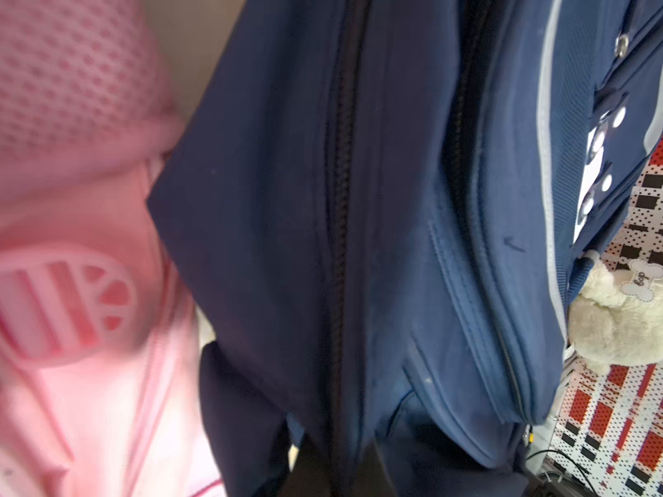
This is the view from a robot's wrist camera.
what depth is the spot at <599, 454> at 55.1 centimeters.
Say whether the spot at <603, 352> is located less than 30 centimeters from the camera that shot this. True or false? False.
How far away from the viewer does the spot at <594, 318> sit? 40.5 centimeters.
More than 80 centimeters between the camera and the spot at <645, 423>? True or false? False.
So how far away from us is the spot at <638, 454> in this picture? 50.0 centimeters.
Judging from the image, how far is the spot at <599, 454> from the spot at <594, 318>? 35.4 centimeters.
